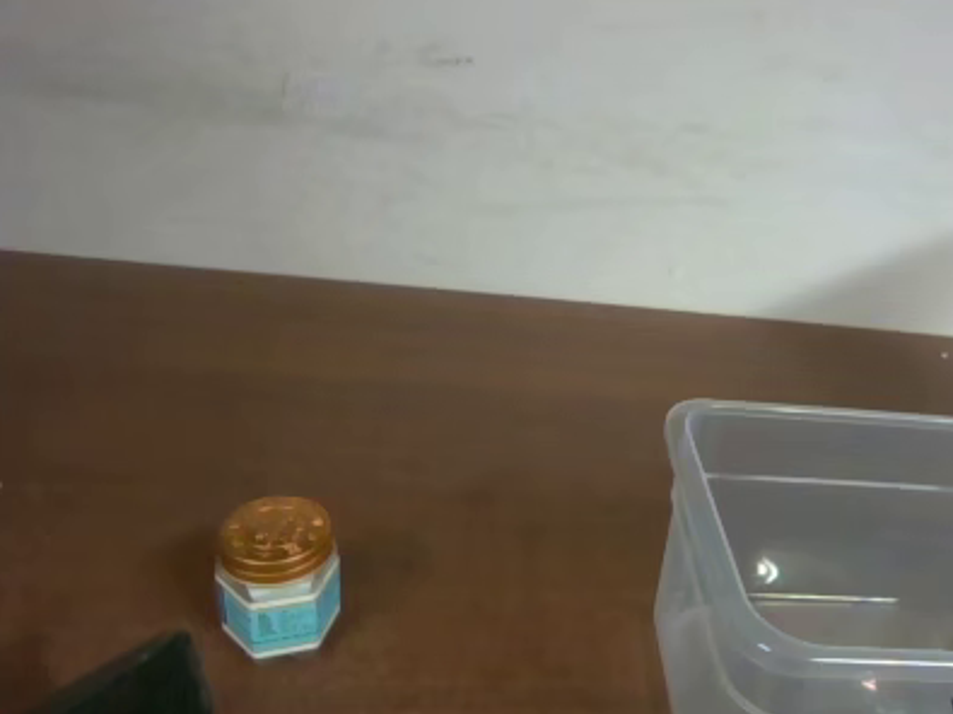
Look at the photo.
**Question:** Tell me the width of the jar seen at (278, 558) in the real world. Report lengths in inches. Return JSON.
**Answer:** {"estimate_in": 1.7}

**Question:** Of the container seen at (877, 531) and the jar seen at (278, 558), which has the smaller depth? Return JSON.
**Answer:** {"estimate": "jar"}

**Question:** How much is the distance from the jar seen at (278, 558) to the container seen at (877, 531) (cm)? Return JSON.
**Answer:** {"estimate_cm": 24.9}

